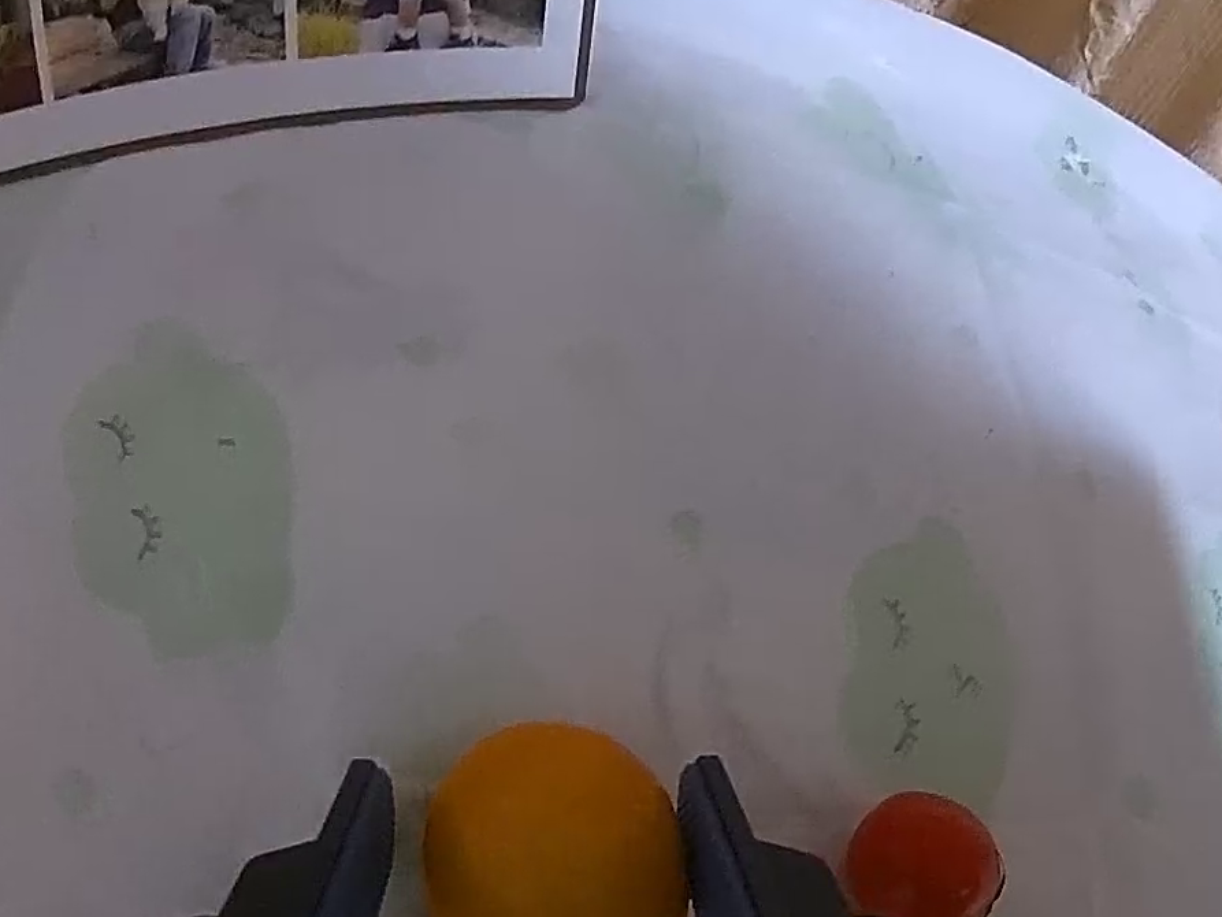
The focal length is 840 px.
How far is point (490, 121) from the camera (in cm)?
21.0
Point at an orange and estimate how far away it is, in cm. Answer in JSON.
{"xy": [554, 882], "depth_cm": 10.2}
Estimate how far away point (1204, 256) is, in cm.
27.7
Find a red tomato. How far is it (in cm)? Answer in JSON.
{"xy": [927, 869], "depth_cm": 12.1}
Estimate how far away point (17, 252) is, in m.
0.166
